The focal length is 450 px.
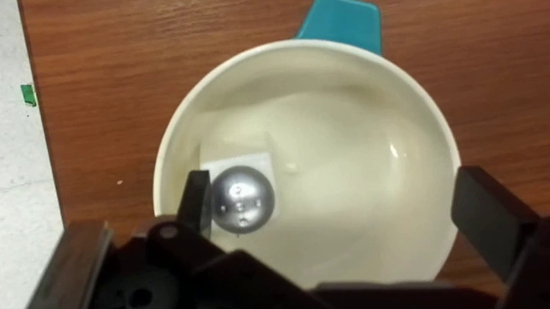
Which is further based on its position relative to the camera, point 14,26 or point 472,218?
point 14,26

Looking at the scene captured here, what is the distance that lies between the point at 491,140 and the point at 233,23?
15.1cm

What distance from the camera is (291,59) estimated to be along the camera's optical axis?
185 mm

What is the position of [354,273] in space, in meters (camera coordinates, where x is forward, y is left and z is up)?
(0.210, -0.036, -0.054)

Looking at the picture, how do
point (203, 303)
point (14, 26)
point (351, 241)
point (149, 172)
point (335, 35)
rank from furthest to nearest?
point (14, 26) > point (149, 172) > point (351, 241) > point (335, 35) > point (203, 303)

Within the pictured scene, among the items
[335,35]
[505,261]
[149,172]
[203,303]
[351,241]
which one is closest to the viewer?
[203,303]

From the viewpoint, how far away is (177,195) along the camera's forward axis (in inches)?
7.40

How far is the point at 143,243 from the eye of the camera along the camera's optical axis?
116 millimetres

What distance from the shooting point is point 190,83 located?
0.772 ft

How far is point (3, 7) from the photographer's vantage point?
2.946ft

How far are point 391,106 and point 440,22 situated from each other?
0.240 feet

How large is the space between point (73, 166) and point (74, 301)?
0.549 ft

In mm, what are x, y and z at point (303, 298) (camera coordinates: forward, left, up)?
(85, -5, -27)

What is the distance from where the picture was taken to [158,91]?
0.235 m

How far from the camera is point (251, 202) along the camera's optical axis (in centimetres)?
16.8

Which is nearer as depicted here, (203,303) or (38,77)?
(203,303)

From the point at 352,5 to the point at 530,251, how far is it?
0.367 feet

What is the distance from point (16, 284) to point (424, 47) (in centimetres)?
104.8

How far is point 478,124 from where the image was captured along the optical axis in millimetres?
246

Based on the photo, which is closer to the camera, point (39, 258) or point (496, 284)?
point (496, 284)

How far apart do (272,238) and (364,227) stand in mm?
45

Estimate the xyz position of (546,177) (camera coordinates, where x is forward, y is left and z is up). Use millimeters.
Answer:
(252, -146, -12)

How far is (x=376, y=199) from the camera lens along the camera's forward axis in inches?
8.62
